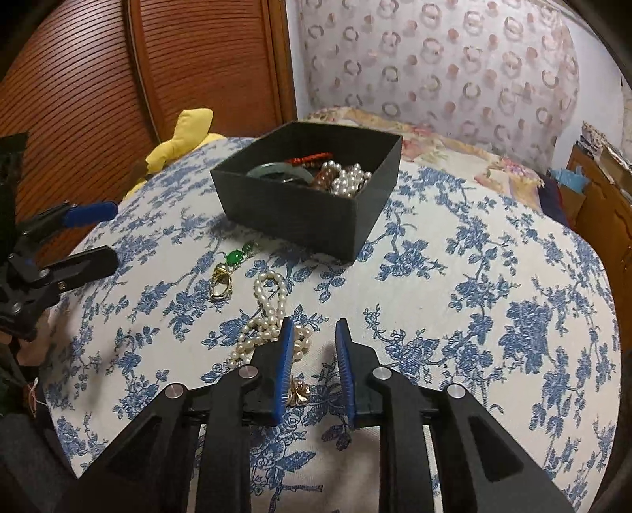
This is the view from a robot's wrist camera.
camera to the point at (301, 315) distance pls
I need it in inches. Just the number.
6.0
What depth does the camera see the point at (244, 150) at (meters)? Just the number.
0.200
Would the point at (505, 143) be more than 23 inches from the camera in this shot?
Yes.
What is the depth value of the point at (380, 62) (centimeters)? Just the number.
135.1
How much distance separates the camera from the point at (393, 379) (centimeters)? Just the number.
7.4
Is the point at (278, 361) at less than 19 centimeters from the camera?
Yes.
